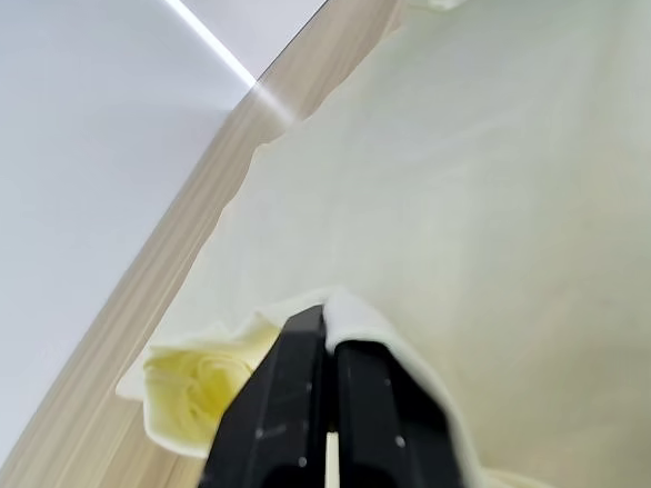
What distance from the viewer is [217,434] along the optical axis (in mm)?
56

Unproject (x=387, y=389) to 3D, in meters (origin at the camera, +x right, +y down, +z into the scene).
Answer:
(0.011, 0.026, 0.057)

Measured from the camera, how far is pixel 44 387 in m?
0.52

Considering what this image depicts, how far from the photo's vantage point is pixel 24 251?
0.55 metres

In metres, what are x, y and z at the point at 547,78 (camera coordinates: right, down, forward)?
(0.122, -0.090, 0.193)

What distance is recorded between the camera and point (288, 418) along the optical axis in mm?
55

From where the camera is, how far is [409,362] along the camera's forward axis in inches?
2.48

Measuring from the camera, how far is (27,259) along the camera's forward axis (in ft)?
1.80

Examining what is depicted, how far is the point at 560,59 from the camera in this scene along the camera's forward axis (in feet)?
0.65

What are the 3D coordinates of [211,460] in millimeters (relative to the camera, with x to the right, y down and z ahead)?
(-18, 35, 51)

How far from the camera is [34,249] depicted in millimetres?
558

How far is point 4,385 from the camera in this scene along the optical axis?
0.49 meters
